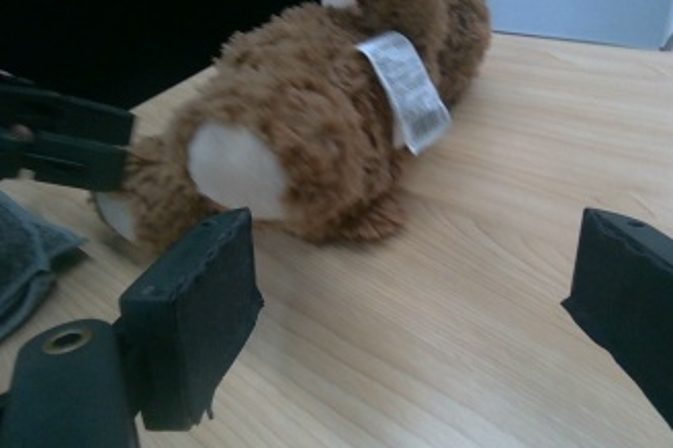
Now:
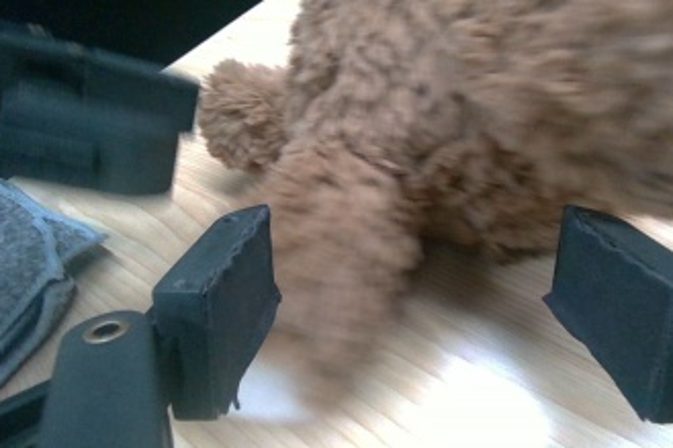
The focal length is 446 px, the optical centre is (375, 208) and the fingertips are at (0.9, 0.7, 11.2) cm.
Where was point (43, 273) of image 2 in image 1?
[32, 265]
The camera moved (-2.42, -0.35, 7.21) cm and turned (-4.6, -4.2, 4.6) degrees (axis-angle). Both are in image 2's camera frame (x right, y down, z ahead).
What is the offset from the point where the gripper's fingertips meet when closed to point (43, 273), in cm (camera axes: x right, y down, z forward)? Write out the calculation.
Match in image 1: (32, 265)
Lens distortion: small
Without the rotation = (32, 265) rotated by (4.6, 4.2, -4.6) degrees = (88, 251)
Shift in x = 88 - 43 = 45 px
Pixels from centre = 88 - 375 = -287 px
Depth = (focal length * move right - pixels from centre * move ahead) / shift = (446 * (-2.42) - (-287) * 7.21) / 45 = (-1079.32 - (-2069.27)) / 45 = 989.95 / 45 = 22.0 cm
Right of the camera = (x - centre x) * depth / focal length = (43 - 375) * 22.0 / 446 = -16.4 cm
Down from the camera = (y - centre y) * depth / focal length = (273 - 208) * 22.0 / 446 = 3.2 cm
From the fingertips = (right, down, depth) - fingertips = (-16.4, 3.2, 22.0) - (0.9, 0.7, 11.2) = (-17.3, 2.5, 10.8) cm
Between the fingers? no
